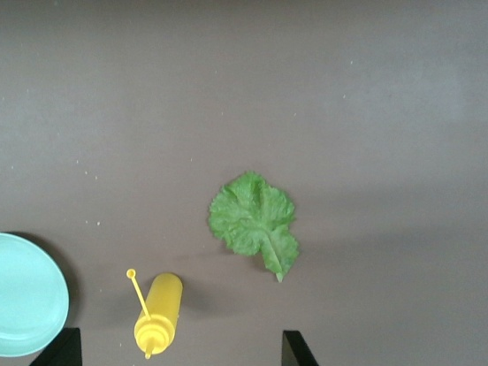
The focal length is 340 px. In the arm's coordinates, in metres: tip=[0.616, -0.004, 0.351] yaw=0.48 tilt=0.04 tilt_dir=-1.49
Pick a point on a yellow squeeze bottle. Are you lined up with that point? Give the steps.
Yellow squeeze bottle: at (160, 311)
Going straight down, the gripper lands at: (201, 218)
Offset right in the picture ≈ -0.048 m
Offset up in the picture ≈ -0.094 m
Picture right, in the arm's axes = (cos(yaw), sin(yaw)) = (cos(0.48), sin(0.48)) = (0.887, 0.462)
Picture up, in the arm's axes = (-sin(yaw), cos(yaw)) = (-0.462, 0.887)
Move = offset right × picture right + offset up × picture up = -0.048 × (0.887, 0.462) + (-0.094) × (-0.462, 0.887) = (0.001, -0.106) m
Target = tip + move = (0.616, -0.004) + (0.001, -0.106) = (0.617, -0.110) m
Distance to move = √(0.001² + (-0.106)²) = 0.106 m
Lined up (within 0.02 m)? 0.106 ≥ 0.02, so no
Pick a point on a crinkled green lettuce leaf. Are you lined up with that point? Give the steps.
Crinkled green lettuce leaf: at (255, 219)
Going straight down, the gripper lands at: (201, 218)
Offset right in the picture ≈ 0.080 m
Offset up in the picture ≈ -0.001 m
Picture right, in the arm's axes = (cos(yaw), sin(yaw)) = (cos(0.48), sin(0.48)) = (0.887, 0.462)
Picture up, in the arm's axes = (-sin(yaw), cos(yaw)) = (-0.462, 0.887)
Move = offset right × picture right + offset up × picture up = 0.080 × (0.887, 0.462) + (-0.001) × (-0.462, 0.887) = (0.071, 0.036) m
Target = tip + move = (0.616, -0.004) + (0.071, 0.036) = (0.687, 0.032) m
Distance to move = √(0.071² + 0.036²) = 0.080 m
Lined up (within 0.02 m)? 0.080 ≥ 0.02, so no
